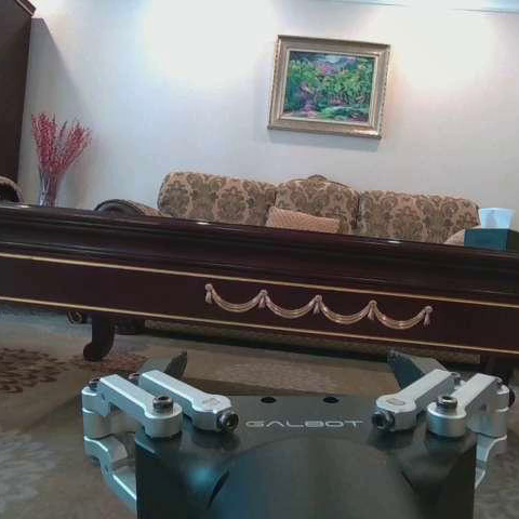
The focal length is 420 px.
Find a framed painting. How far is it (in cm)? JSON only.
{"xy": [330, 85], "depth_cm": 296.9}
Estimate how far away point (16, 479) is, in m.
0.778
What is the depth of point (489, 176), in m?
2.917
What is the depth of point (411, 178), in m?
2.947
